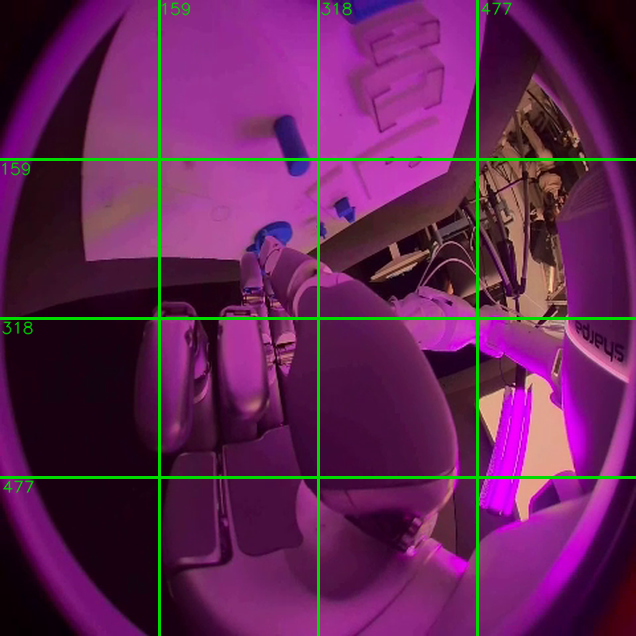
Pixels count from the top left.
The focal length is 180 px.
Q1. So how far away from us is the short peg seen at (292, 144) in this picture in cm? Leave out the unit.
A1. 9.8

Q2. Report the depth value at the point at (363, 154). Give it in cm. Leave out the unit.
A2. 17.1

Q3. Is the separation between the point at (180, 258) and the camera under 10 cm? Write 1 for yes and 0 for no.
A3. 0

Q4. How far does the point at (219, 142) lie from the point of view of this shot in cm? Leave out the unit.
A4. 10.0

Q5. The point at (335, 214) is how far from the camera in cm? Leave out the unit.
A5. 27.6

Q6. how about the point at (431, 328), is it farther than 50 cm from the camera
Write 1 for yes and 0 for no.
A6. 0

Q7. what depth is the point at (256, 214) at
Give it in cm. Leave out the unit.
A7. 20.8

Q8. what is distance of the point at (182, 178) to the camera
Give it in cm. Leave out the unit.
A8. 10.8

